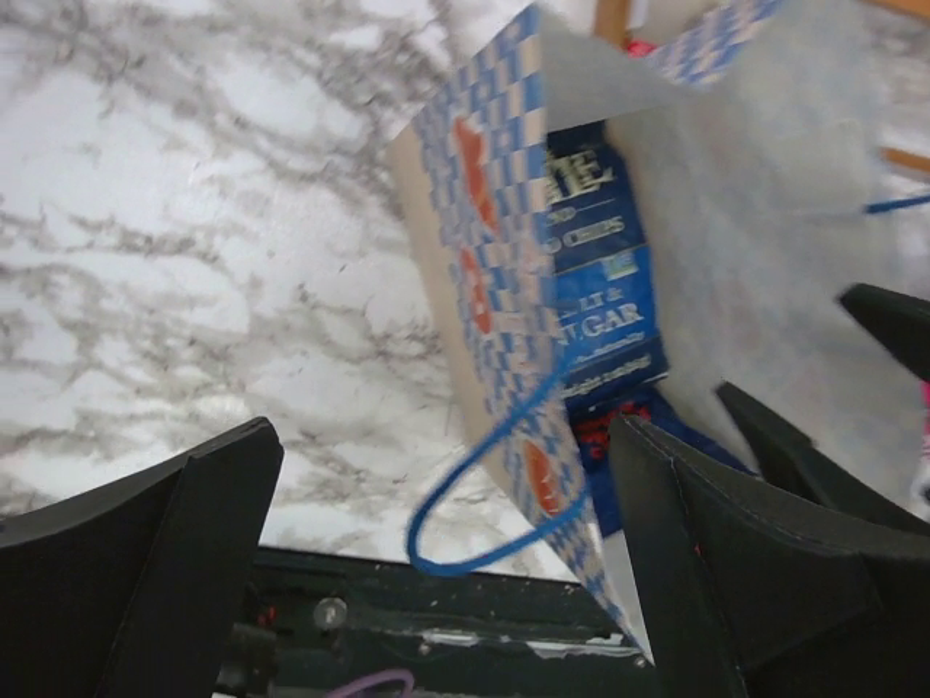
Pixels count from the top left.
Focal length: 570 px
Could the gripper sweep through the whole right half of the photo and hit the part of the paper bag at [741, 130]?
Answer:
Yes.
Panning which way, right or left, would carry the paper bag at [741, 130] out of view before it ever reaches the centre?
Answer:
Left.
